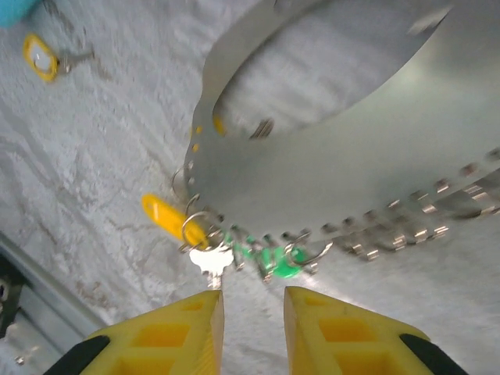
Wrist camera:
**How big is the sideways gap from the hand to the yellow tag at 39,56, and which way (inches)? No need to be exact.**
left 6

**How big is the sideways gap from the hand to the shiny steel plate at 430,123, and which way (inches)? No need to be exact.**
right 3

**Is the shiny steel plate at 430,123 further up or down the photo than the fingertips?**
up

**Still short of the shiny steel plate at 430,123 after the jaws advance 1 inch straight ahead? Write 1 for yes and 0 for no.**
1

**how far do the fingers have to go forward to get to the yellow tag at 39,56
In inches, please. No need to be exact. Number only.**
7

